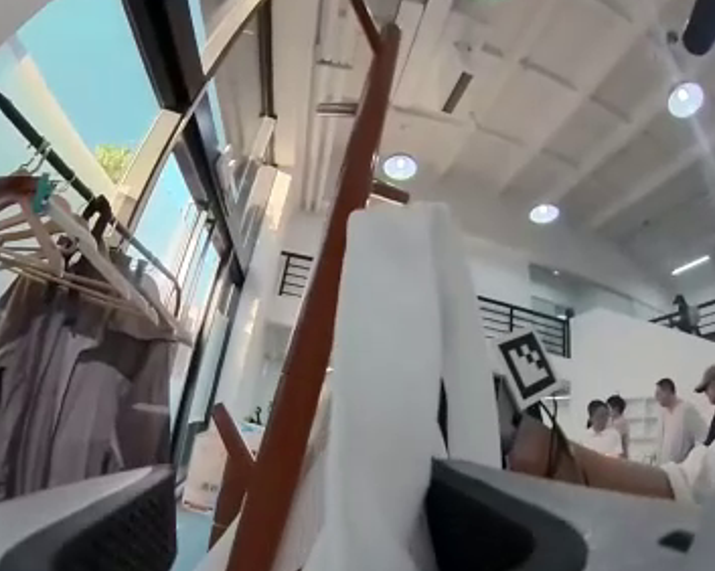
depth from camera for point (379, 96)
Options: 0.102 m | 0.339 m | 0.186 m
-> 0.339 m
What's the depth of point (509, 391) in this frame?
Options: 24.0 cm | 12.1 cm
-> 24.0 cm
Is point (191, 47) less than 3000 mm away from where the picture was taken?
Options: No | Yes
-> Yes
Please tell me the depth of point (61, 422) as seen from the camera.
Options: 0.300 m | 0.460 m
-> 0.460 m
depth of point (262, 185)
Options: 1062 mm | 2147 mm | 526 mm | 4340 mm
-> 4340 mm
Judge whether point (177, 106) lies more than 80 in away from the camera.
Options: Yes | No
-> No
